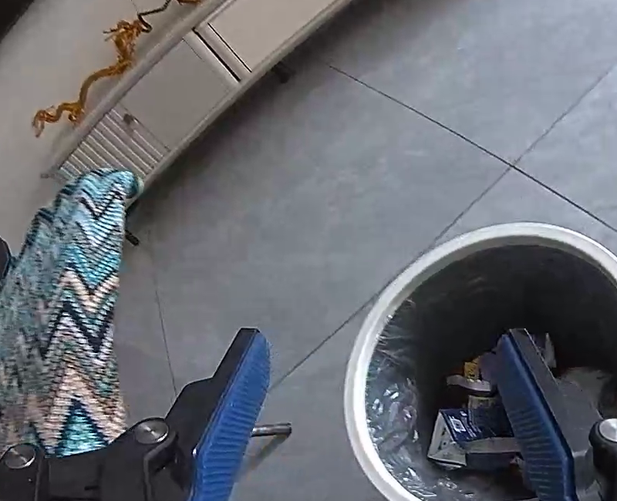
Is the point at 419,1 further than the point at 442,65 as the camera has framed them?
Yes

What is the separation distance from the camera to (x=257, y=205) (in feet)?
3.899

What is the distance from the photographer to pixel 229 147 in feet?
4.924

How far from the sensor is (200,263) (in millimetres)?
1201

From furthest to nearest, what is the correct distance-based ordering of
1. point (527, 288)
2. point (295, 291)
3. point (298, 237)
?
point (298, 237), point (295, 291), point (527, 288)

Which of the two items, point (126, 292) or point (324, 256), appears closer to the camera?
point (324, 256)

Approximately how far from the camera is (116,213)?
1.468 feet

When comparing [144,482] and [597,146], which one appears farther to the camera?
[597,146]

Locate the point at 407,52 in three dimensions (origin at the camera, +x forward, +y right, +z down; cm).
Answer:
(118.3, 25.7, -53.6)

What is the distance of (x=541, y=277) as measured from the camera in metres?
0.388

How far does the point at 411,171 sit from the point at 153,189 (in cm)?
112.0

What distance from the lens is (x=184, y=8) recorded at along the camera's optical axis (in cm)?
131.1

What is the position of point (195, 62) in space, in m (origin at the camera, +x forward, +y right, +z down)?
(1.293, -0.347, -0.542)

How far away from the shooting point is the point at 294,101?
1.409 metres

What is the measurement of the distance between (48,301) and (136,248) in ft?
4.028

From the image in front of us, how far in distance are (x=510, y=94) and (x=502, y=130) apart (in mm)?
107

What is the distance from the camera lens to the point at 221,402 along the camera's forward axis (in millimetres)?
99

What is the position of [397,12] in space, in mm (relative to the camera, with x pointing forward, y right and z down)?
(1366, 267, -761)

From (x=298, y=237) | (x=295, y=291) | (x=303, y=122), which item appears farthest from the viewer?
(x=303, y=122)

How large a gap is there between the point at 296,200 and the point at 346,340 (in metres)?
0.422

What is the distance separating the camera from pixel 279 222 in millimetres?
1082

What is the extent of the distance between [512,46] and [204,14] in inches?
33.40

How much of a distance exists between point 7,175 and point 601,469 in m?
1.864
